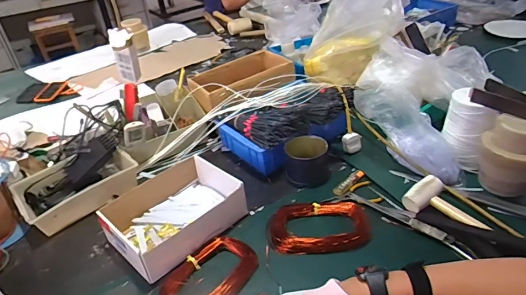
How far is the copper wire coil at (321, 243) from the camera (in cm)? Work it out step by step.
Edge pixels: (267, 230), (370, 228)
Actual span ≈ 20.1 cm
Apparent span = √((370 - 267)² + (230 - 228)²) = 103 px
Focal length ≈ 400 px
Depth = focal length × actual span / apparent span = 400 × 20.1 / 103 = 78.1 cm
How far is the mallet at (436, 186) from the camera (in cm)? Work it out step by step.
Edge pixels: (405, 208), (492, 228)
Actual span ≈ 16.7 cm
Apparent span = √((492 - 405)² + (228 - 208)²) = 89 px
Depth = focal length × actual span / apparent span = 400 × 16.7 / 89 = 75.1 cm
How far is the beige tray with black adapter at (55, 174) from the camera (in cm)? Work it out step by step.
Edge pixels: (20, 215), (133, 158)
Actual span ≈ 28.2 cm
Apparent span = √((133 - 20)² + (215 - 158)²) = 127 px
Depth = focal length × actual span / apparent span = 400 × 28.2 / 127 = 88.8 cm
